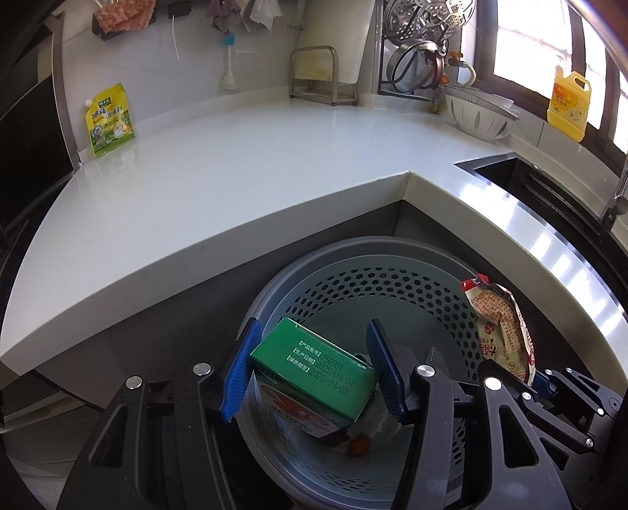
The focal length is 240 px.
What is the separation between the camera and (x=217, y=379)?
7.1 centimetres

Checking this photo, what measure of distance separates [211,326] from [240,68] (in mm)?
680

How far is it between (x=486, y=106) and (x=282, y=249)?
0.543 m

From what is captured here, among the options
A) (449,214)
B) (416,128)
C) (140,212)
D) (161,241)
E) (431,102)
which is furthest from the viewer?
(431,102)

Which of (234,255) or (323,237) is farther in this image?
(323,237)

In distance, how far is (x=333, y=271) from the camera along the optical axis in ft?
0.833

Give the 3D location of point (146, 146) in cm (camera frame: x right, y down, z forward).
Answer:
(-32.7, -22.6, 34.6)

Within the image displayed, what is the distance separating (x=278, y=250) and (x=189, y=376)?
5.84 inches

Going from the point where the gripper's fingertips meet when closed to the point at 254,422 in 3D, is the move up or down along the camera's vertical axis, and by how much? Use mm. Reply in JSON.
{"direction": "down", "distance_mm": 73}

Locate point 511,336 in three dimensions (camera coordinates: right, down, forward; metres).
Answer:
(0.133, 0.050, 0.116)

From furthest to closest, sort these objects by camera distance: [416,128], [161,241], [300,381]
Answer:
1. [416,128]
2. [161,241]
3. [300,381]

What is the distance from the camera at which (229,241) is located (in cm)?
16.2

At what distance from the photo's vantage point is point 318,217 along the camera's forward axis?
0.200m

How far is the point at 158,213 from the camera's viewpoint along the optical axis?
173 mm

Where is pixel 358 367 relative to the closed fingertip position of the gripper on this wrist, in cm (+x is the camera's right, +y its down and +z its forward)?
(1.8, 0.8, -4.0)

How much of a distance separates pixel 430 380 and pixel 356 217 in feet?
0.625

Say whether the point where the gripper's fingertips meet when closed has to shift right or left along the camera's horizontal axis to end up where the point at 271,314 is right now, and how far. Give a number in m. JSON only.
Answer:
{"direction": "left", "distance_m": 0.038}

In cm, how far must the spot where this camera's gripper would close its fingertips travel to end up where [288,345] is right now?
3.7

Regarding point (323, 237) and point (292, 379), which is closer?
point (292, 379)

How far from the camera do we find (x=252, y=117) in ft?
1.365

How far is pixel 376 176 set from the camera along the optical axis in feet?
0.706

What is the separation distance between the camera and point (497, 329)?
0.126 m

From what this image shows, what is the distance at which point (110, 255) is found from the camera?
136 mm

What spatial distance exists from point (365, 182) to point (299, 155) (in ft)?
0.293

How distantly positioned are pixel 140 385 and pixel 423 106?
2.794ft

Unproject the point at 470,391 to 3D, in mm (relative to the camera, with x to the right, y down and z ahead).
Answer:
(58, 48, 66)

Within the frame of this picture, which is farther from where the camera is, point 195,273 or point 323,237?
point 323,237
